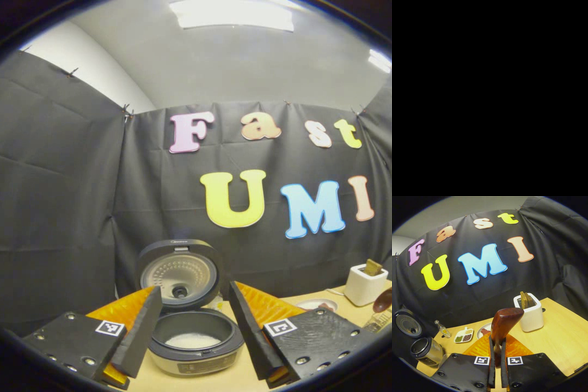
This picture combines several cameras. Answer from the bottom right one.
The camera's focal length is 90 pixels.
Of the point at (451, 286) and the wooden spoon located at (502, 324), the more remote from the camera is the point at (451, 286).
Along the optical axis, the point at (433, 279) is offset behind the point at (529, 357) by 60.8 cm.
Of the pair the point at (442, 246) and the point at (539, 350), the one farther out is the point at (442, 246).
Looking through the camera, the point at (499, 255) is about 64.9 cm away.
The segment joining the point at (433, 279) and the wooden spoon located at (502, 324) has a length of 80.4 cm.
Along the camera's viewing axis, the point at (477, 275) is 68.2 cm out.
